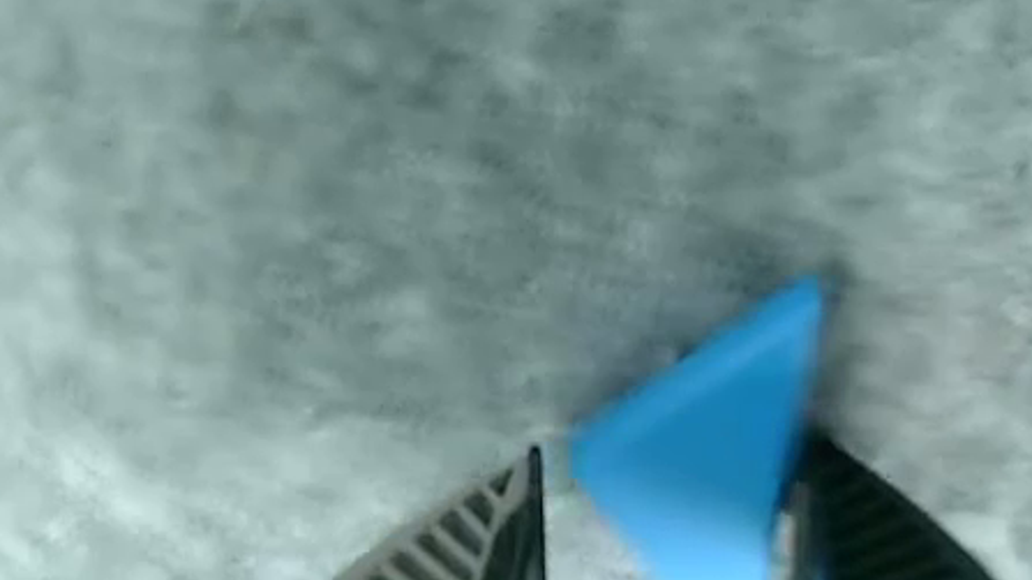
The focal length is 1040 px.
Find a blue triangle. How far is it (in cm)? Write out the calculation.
Position in the image: (682, 463)
Edge pixels: (578, 432), (786, 476)
Apparent size = sqrt((786 - 578)**2 + (476 - 432)**2) = 213 px
Physical size ~ 2.4 cm
Depth = focal length * physical size / apparent size = 1040 * 2.4 / 213 = 11.7 cm
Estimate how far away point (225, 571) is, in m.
0.139
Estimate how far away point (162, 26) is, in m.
0.108
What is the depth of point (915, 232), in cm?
11.4
